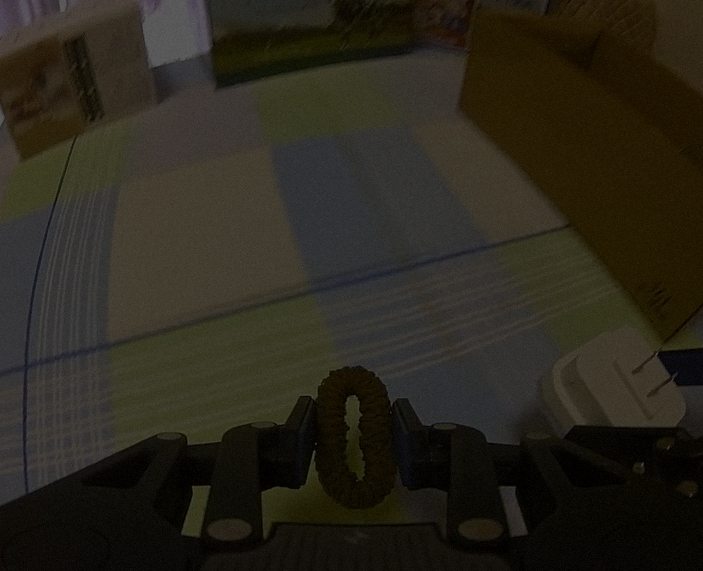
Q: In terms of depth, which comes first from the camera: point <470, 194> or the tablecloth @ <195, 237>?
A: the tablecloth @ <195, 237>
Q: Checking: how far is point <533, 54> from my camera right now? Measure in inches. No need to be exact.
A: 12 inches
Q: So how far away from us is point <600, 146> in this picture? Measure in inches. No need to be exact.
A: 11 inches
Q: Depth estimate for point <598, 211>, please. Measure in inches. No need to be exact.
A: 12 inches
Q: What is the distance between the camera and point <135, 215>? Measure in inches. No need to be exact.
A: 13 inches
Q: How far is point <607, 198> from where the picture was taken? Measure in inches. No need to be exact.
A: 12 inches
